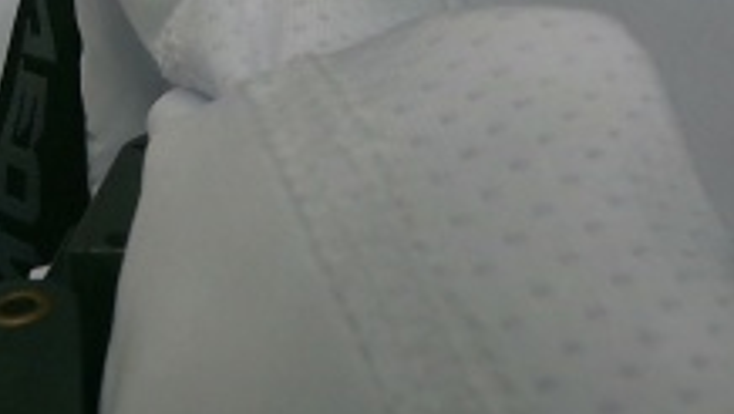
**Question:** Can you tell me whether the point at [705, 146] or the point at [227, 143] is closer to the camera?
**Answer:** the point at [227, 143]

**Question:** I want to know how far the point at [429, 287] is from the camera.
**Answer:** approx. 2.6 inches

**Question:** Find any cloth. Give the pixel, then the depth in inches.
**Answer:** [398, 233], 2.7 inches

